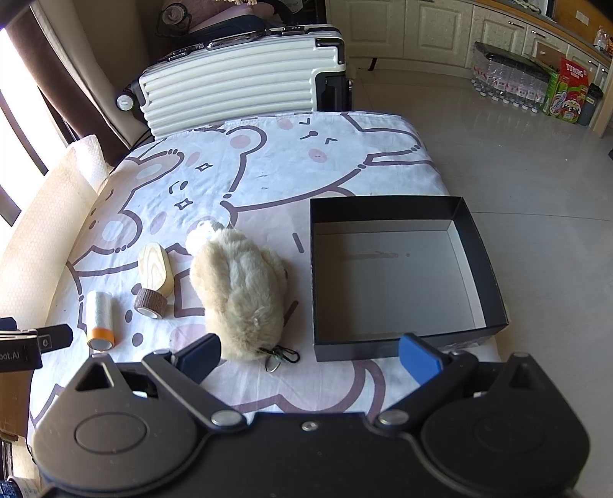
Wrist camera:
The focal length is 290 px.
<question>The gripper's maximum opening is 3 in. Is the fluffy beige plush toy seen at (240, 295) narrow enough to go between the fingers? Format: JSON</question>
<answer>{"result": false}</answer>
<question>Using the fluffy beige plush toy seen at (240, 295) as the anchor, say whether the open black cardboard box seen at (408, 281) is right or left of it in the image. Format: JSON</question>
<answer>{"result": "right"}</answer>
